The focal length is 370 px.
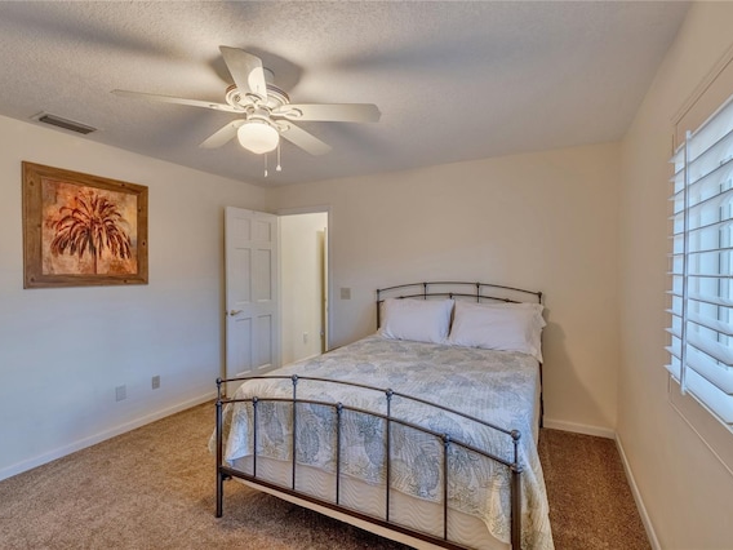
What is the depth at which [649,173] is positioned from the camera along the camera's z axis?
207 cm

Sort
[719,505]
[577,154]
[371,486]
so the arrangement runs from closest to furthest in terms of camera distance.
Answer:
[719,505], [371,486], [577,154]

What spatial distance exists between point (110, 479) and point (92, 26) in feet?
8.48

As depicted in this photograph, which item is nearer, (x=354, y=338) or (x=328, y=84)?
(x=328, y=84)

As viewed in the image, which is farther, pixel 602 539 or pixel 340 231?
pixel 340 231

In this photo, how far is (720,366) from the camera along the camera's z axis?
1.34 m

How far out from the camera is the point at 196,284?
3.72 meters

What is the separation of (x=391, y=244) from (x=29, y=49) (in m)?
2.94

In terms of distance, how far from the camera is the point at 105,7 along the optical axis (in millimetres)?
1443

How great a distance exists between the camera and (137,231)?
3181 millimetres

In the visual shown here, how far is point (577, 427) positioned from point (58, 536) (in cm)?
357

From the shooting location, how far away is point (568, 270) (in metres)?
3.17

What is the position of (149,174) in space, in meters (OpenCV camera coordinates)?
(-1.94, -0.89, 3.29)

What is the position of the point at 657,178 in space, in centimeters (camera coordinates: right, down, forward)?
(146, -48, 192)

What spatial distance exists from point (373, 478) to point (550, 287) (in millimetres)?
2322

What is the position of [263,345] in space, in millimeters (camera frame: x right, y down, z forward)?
(-1171, 797, 4222)

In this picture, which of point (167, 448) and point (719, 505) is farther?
point (167, 448)

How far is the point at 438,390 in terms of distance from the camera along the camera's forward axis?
1940mm

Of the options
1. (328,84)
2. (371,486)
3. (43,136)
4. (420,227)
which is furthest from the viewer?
(420,227)

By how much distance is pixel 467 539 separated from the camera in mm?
1529

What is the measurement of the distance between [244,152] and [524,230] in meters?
2.53

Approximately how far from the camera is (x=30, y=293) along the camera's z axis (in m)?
2.54

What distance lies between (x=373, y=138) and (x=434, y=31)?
1.30 meters
